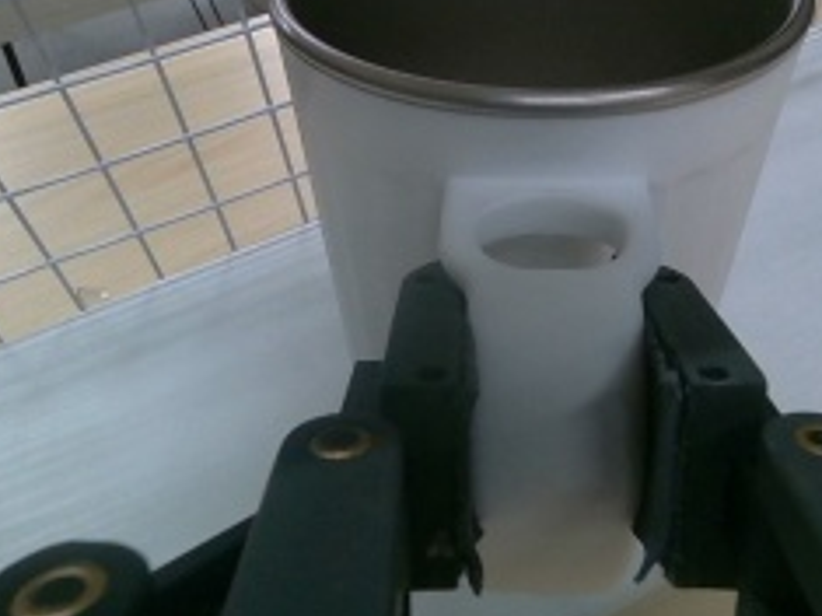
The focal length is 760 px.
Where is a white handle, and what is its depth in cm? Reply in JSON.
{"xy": [547, 243], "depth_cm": 10.2}
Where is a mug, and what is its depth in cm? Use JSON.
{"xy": [543, 36], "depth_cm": 18.9}
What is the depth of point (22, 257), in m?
0.277
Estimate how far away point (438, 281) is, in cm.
9.2
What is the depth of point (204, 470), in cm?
19.1
